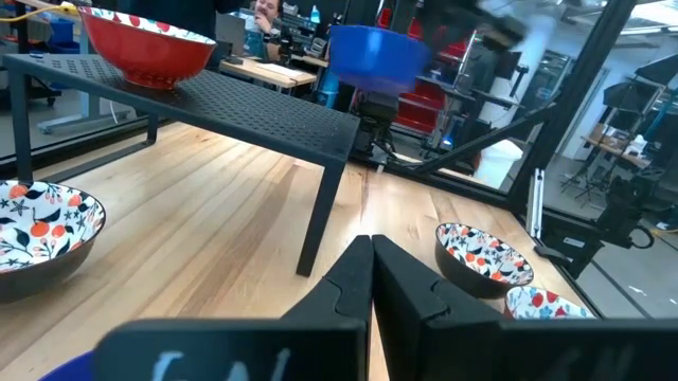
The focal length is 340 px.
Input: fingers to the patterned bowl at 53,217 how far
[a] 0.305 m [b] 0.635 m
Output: a
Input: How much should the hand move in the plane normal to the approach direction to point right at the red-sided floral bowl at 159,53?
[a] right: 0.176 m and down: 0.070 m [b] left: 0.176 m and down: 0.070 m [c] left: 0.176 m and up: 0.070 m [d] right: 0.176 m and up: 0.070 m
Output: c
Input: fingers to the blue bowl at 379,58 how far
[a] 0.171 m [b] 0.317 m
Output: b
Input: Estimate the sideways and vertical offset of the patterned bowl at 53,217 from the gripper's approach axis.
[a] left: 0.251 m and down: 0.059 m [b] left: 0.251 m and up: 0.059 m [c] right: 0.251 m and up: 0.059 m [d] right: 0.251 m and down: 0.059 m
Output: a
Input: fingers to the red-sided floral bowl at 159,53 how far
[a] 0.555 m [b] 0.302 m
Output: b
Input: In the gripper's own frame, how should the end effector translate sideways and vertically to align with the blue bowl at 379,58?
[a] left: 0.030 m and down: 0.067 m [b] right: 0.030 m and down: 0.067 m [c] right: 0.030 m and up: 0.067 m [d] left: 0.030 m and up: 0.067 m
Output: c
